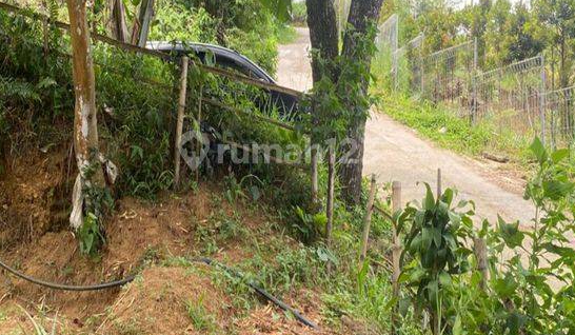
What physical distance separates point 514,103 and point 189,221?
9657mm

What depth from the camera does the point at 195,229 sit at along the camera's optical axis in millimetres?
4473

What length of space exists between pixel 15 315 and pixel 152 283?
1022mm

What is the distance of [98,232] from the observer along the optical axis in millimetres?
4283

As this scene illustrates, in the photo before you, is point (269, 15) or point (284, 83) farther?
point (284, 83)

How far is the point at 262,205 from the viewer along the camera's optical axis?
5059mm

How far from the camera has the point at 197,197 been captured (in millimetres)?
4701

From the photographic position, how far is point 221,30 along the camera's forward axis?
11.8 meters

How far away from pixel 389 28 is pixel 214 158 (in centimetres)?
1574

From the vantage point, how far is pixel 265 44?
1252 centimetres

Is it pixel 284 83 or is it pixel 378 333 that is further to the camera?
pixel 284 83

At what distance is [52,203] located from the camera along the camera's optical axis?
4.51 m

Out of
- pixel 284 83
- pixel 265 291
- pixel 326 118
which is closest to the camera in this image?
pixel 265 291

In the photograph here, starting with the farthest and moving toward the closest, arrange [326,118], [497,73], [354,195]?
[497,73], [354,195], [326,118]

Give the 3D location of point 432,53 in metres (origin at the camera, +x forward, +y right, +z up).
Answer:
(17.36, 4.13, 3.26)

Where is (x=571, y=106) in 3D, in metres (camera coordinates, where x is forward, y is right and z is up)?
(10.95, 5.08, 1.09)

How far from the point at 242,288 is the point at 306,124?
153cm

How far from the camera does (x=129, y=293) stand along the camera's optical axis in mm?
3701

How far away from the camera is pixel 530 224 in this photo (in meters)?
8.45

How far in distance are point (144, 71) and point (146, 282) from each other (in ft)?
6.32

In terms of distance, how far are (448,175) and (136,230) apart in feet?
23.5

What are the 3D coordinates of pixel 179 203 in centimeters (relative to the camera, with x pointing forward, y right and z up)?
(462, -82, -28)

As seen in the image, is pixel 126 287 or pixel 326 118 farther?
pixel 326 118
